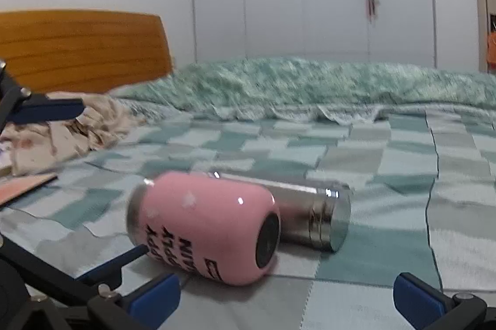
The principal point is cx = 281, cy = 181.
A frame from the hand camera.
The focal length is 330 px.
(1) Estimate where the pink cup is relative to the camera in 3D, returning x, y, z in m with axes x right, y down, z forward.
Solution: (-0.058, 0.021, 0.228)
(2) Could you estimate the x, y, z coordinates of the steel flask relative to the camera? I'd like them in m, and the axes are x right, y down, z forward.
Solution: (0.020, 0.010, 0.280)
